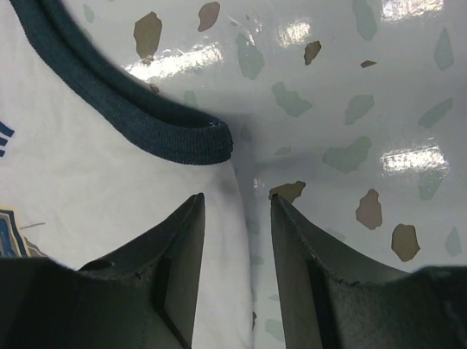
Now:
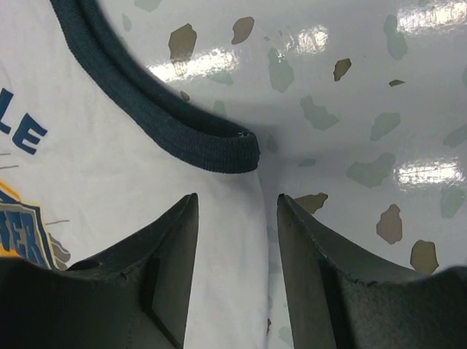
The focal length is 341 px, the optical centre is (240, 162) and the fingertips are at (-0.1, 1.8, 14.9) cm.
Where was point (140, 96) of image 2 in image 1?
[107, 89]
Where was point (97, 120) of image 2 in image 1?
[64, 117]
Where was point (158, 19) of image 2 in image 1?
[121, 8]
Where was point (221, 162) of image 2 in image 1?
[192, 154]
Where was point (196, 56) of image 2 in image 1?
[162, 45]
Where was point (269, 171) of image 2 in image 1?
[244, 161]
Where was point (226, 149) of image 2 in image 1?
[196, 140]
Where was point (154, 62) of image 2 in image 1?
[119, 54]
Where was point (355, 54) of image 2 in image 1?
[324, 36]
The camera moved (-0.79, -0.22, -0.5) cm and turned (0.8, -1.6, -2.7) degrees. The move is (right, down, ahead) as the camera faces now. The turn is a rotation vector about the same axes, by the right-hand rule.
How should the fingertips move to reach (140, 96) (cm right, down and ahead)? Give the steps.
In image 1: (107, 89)
Lens distortion: small
Without the rotation = (107, 89) rotated by (-0.8, 1.6, 2.7) degrees = (122, 89)
Parallax in x = 122 - 140 = -18 px
Pixels from centre = 122 - 240 = -118 px
Depth = (focal length * move right - pixels from centre * move ahead) / parallax = (341 * (-0.79) - (-118) * (-0.5)) / (-18) = (-269.39 - 59) / (-18) = -328.39 / (-18) = 18.2 cm
Right of the camera = (x - centre x) * depth / focal length = (140 - 240) * 18.2 / 341 = -5.3 cm
Down from the camera = (y - centre y) * depth / focal length = (96 - 162) * 18.2 / 341 = -3.5 cm
From the fingertips = (right, down, depth) - fingertips = (-5.3, -3.5, 18.2) - (-0.1, 1.8, 14.9) = (-5.2, -5.3, 3.3) cm
Between the fingers? no
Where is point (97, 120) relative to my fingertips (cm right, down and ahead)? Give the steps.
In image 1: (64, 117)
Lens distortion: small
Without the rotation = (64, 117) rotated by (-0.8, 1.6, 2.7) degrees = (78, 115)
Parallax in x = 78 - 97 = -19 px
Pixels from centre = 78 - 240 = -162 px
Depth = (focal length * move right - pixels from centre * move ahead) / parallax = (341 * (-0.79) - (-162) * (-0.5)) / (-19) = (-269.39 - 81) / (-19) = -350.39 / (-19) = 18.4 cm
Right of the camera = (x - centre x) * depth / focal length = (97 - 240) * 18.4 / 341 = -7.7 cm
Down from the camera = (y - centre y) * depth / focal length = (120 - 162) * 18.4 / 341 = -2.3 cm
From the fingertips = (right, down, depth) - fingertips = (-7.7, -2.3, 18.4) - (-0.1, 1.8, 14.9) = (-7.6, -4.1, 3.5) cm
Between the fingers? no
